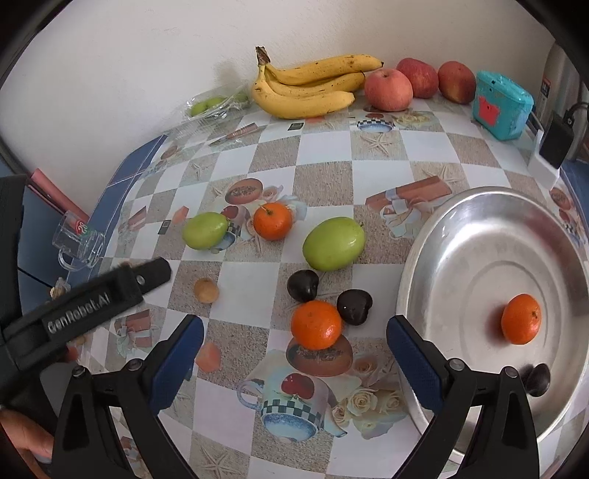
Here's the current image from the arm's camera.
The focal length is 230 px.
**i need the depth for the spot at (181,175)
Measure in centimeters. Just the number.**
33.3

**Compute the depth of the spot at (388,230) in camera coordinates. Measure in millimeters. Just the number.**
191

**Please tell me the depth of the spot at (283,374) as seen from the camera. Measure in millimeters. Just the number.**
164

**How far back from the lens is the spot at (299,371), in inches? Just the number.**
6.4

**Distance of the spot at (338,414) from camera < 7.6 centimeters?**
no

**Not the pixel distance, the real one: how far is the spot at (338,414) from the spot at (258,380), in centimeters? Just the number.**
7.1

